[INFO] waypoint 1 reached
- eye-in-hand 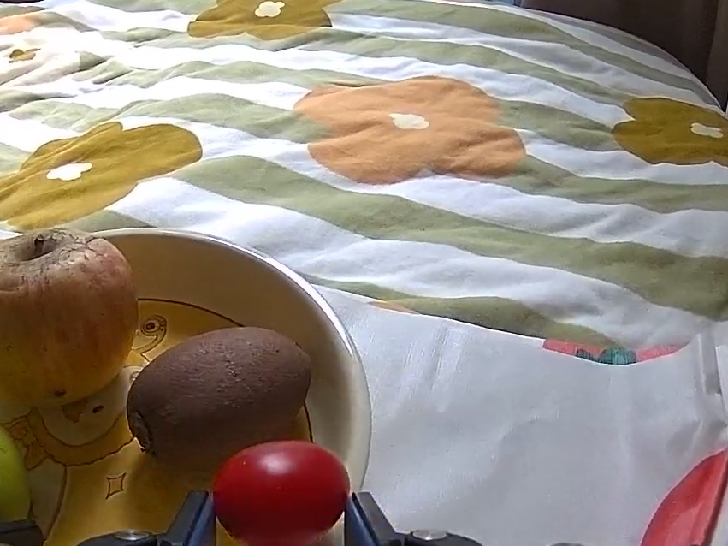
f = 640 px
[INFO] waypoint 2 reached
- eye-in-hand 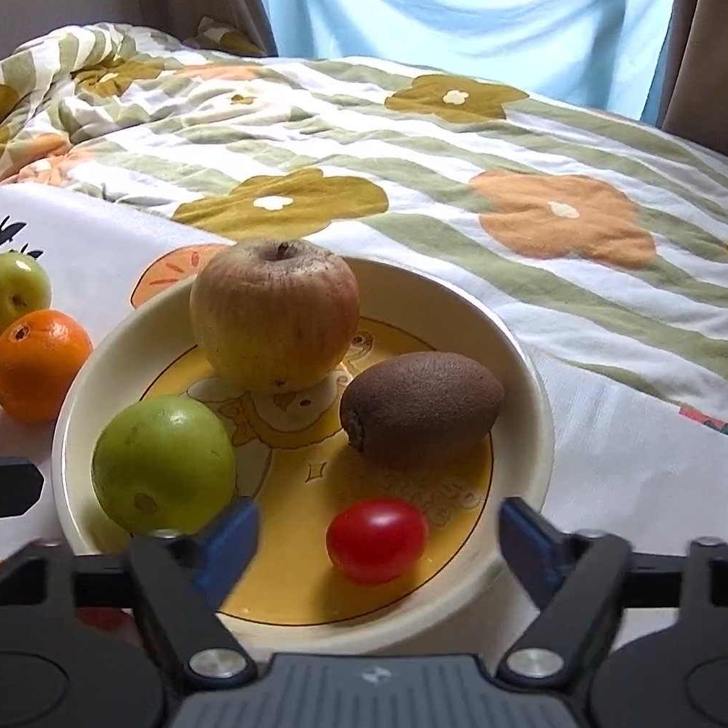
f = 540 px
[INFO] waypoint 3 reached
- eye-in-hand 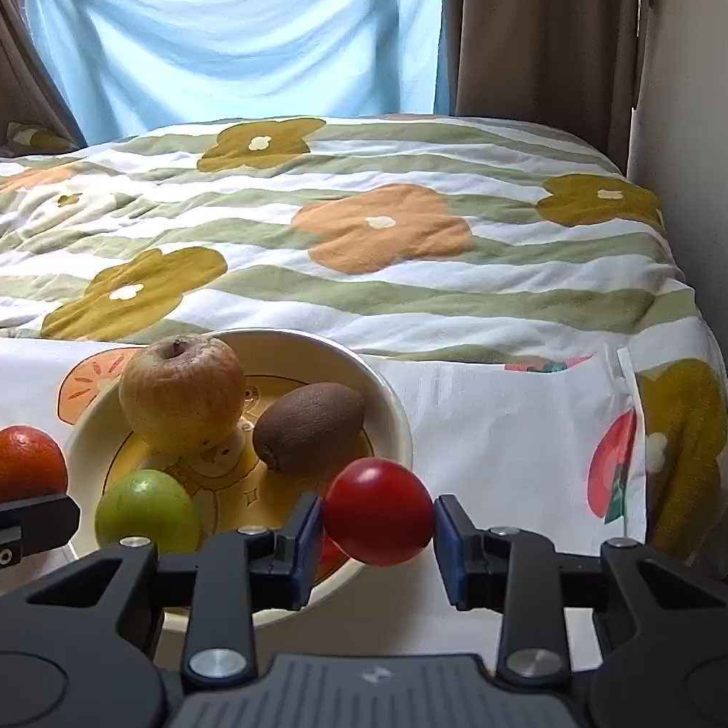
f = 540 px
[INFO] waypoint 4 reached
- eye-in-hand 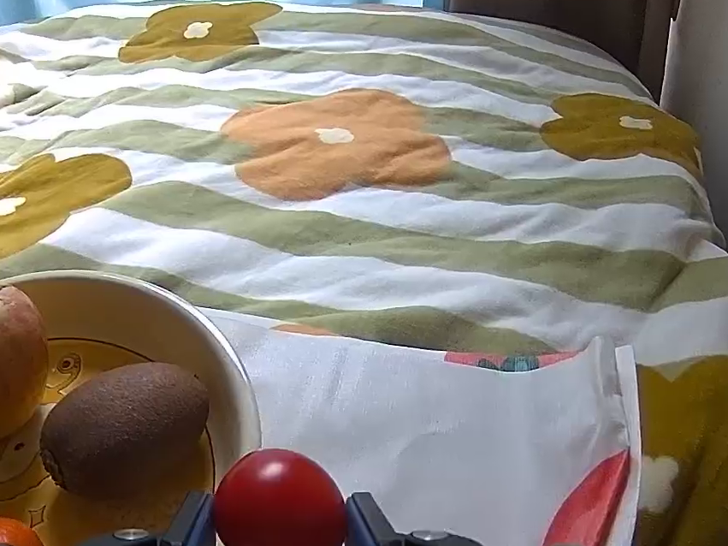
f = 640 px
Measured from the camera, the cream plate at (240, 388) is 22.8cm away.
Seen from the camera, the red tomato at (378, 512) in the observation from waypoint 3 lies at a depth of 13.2cm.
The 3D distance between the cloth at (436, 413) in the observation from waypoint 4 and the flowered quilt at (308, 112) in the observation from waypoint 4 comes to 63.7cm.
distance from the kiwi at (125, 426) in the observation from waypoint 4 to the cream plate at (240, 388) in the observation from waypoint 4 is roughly 4.3cm
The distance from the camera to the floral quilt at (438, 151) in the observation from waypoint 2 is 83.6cm.
